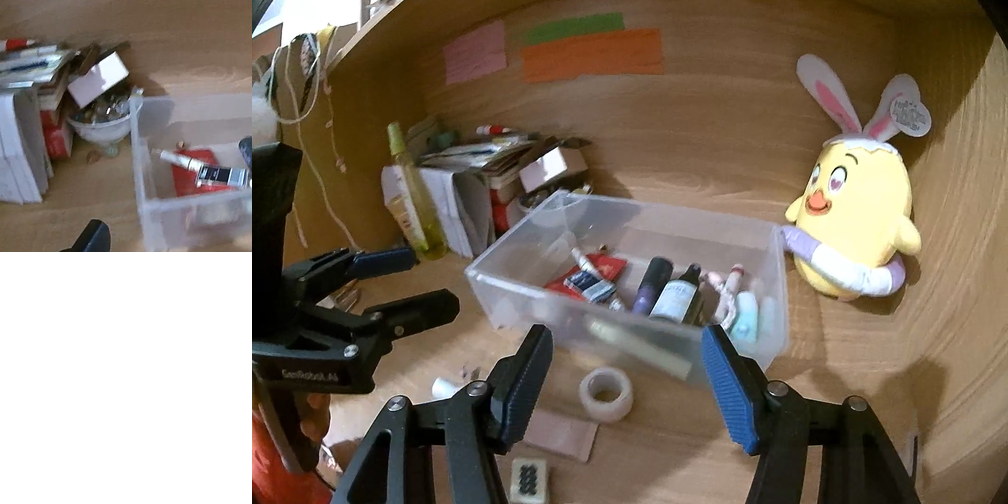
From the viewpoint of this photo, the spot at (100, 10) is 34.0 centimeters away.
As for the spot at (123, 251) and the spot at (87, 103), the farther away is the spot at (87, 103).
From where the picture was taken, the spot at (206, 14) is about 34.9 centimeters away.
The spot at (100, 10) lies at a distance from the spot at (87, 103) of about 13.3 centimeters.
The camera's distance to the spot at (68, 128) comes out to 34.5 centimeters.
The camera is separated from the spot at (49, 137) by 31.1 centimeters.
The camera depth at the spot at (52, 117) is 29.9 centimeters.
